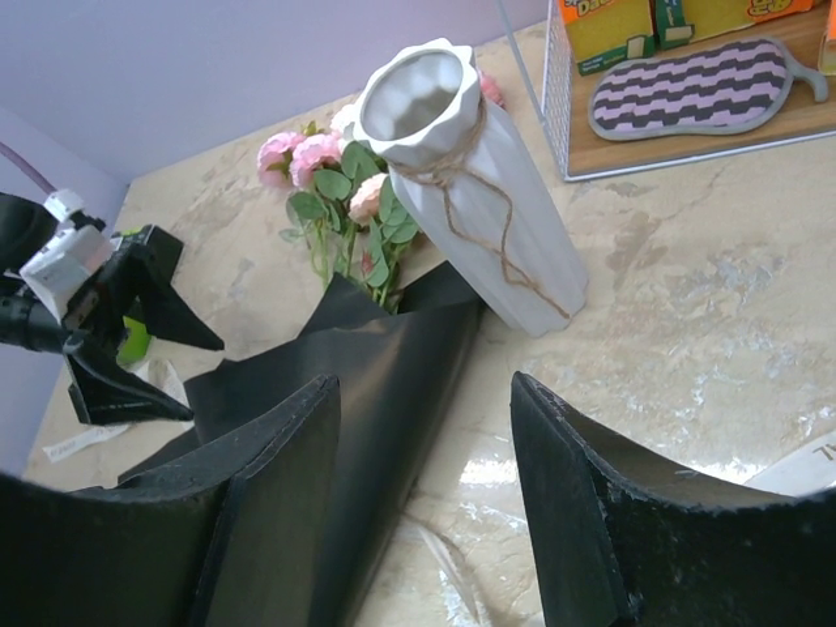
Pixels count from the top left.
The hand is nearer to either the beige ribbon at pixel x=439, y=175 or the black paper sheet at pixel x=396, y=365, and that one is the beige ribbon.
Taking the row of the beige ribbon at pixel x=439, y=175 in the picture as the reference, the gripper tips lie below it.
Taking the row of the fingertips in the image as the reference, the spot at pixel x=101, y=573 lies below it.
